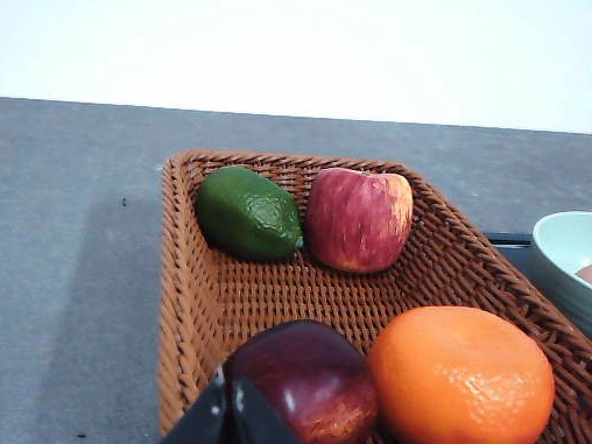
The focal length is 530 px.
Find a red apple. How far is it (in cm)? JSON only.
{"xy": [360, 211], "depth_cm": 33.5}
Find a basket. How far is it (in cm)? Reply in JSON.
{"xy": [220, 298], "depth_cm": 33.6}
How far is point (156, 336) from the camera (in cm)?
31.7
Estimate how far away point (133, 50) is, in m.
0.654
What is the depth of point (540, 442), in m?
0.235
